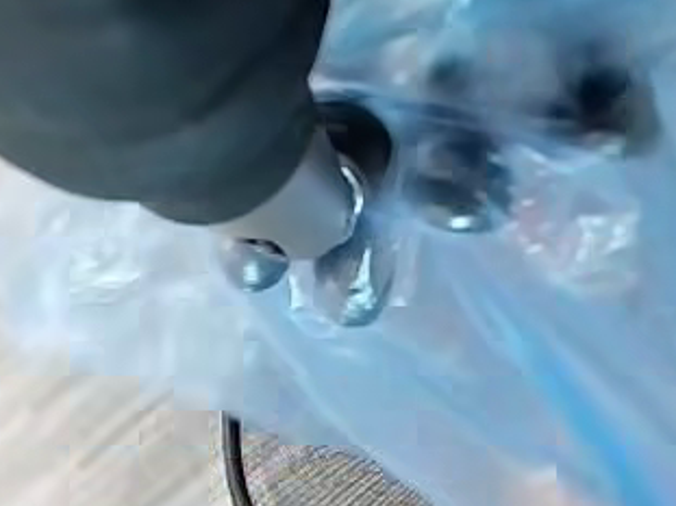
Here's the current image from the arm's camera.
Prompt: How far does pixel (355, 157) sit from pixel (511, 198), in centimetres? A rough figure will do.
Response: Straight line: 3 centimetres.

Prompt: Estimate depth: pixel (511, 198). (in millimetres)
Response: It's about 115 millimetres away.

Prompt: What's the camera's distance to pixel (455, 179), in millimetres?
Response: The camera is 116 millimetres from pixel (455, 179).

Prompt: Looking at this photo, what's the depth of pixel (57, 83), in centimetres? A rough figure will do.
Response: Estimated at 6 centimetres.

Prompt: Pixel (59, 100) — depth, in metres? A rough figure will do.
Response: That's 0.06 metres.

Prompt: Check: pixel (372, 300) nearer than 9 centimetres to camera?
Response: No.

